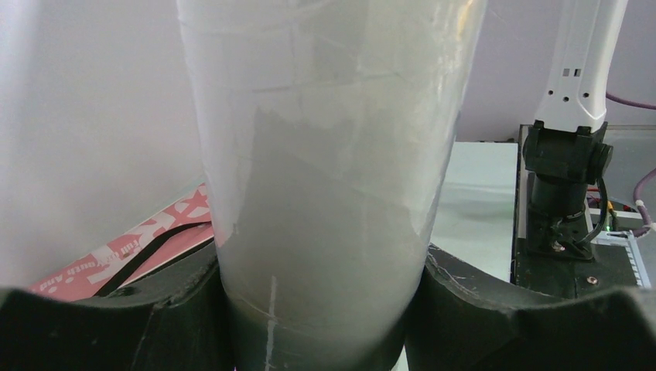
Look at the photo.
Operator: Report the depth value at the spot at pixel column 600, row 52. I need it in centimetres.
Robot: Roughly 33.8cm.
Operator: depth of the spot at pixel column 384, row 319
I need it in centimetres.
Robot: Roughly 8.7cm.
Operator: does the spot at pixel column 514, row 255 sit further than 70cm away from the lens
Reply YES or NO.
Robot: NO.
